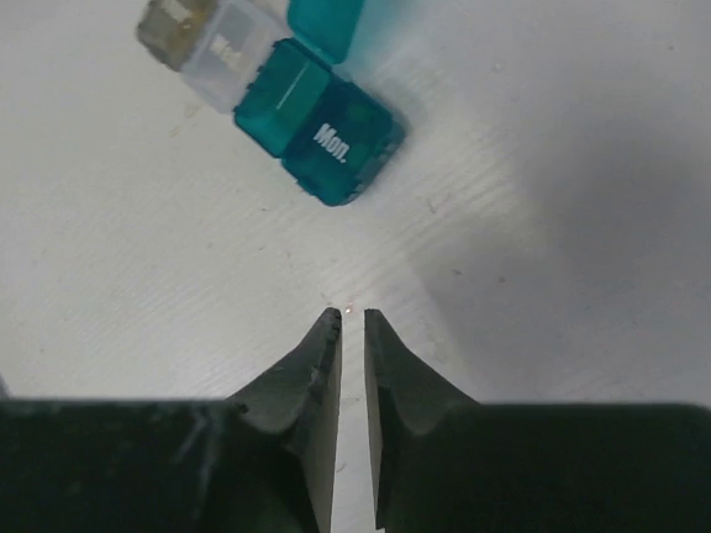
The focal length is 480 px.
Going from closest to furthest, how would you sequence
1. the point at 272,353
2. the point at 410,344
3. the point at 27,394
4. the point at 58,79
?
1. the point at 410,344
2. the point at 272,353
3. the point at 58,79
4. the point at 27,394

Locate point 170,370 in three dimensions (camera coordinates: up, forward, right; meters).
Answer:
(-0.052, 0.239, -0.092)

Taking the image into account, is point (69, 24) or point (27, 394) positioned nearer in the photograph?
point (69, 24)

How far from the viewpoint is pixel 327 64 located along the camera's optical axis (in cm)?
17.2

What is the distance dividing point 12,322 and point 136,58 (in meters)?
0.169

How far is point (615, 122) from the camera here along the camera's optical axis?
0.161 metres

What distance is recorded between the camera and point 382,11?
0.182 m

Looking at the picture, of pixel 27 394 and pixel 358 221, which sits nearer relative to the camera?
pixel 358 221

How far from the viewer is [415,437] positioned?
44 millimetres

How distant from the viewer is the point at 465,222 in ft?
0.596

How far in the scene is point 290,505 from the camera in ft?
0.198

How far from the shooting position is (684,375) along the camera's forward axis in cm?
16.3

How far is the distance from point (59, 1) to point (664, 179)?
0.920ft

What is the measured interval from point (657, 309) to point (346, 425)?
129 mm

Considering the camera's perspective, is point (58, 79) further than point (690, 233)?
Yes

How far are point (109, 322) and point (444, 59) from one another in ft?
0.677

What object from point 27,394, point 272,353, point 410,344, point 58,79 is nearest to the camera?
point 410,344

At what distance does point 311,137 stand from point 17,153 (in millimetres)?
186

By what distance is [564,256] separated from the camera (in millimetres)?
171

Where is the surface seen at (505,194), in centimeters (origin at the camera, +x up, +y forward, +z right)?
(2.7, 17.6, 5.5)

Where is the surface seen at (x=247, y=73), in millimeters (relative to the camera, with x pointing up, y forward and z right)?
(73, 180, -41)

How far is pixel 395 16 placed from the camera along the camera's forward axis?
181mm

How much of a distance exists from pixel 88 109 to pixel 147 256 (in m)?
0.079
